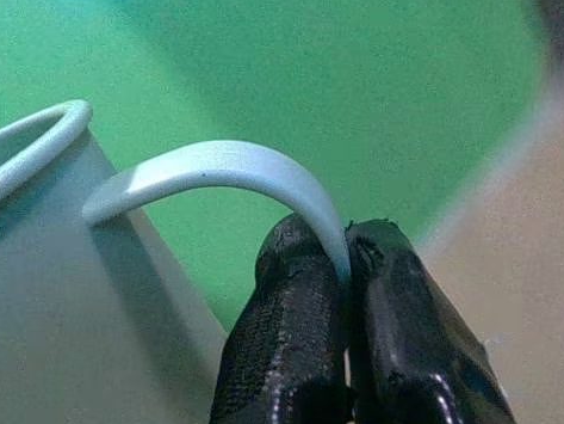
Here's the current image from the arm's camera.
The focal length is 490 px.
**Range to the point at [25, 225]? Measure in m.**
From where the picture was taken, the point at [25, 225] is about 0.07 m away.

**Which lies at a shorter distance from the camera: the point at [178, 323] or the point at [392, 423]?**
From the camera's viewpoint, the closer of the point at [178, 323] and the point at [392, 423] is the point at [392, 423].

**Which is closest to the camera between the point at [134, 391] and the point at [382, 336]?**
Weighing the point at [134, 391] against the point at [382, 336] for camera distance, the nearer is the point at [382, 336].

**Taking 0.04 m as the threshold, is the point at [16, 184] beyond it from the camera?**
Yes.

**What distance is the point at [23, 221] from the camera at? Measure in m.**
The depth at the point at [23, 221] is 0.07 m.

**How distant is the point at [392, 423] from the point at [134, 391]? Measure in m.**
The point at [392, 423] lies at a distance from the point at [134, 391] of about 0.05 m.

